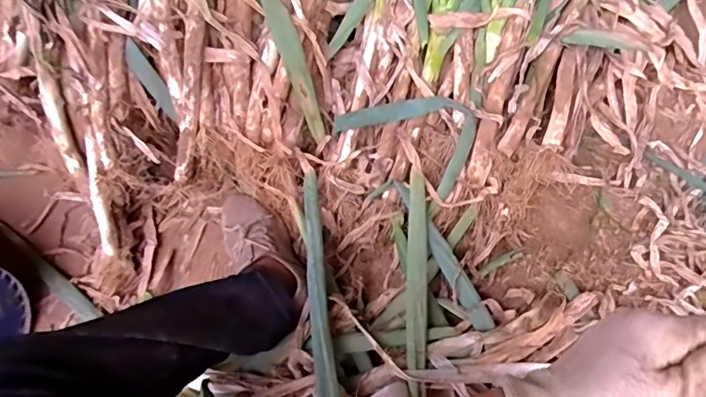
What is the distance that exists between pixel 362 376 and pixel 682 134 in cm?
63.4

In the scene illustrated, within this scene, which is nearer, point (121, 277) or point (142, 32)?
point (142, 32)

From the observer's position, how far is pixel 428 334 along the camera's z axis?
663 mm

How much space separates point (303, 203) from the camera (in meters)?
0.76

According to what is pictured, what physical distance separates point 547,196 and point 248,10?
0.53 meters

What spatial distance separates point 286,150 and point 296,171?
3.6 cm

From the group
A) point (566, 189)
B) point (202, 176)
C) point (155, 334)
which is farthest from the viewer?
point (202, 176)

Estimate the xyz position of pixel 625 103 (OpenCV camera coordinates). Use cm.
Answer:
(43.7, -15.3, 77.4)

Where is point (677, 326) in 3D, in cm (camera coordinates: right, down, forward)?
(17.3, 6.8, 24.7)

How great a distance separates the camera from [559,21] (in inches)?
30.52

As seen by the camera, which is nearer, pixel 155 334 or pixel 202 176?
pixel 155 334

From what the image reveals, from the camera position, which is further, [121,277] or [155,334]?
[121,277]

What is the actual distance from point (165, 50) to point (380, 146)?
1.078 feet

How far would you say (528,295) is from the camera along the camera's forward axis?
2.280 ft

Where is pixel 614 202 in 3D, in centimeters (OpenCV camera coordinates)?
(40.5, 0.6, 73.7)

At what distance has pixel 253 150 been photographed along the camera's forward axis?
755 millimetres

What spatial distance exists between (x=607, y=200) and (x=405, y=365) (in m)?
0.40

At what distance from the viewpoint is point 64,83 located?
0.80 meters

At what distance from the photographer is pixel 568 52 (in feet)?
2.52

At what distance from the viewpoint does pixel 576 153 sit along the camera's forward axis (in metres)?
0.77

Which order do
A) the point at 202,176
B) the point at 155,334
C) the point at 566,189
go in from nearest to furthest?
the point at 155,334 → the point at 566,189 → the point at 202,176

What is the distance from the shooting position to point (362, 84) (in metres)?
0.77

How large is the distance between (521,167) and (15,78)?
77.9 cm
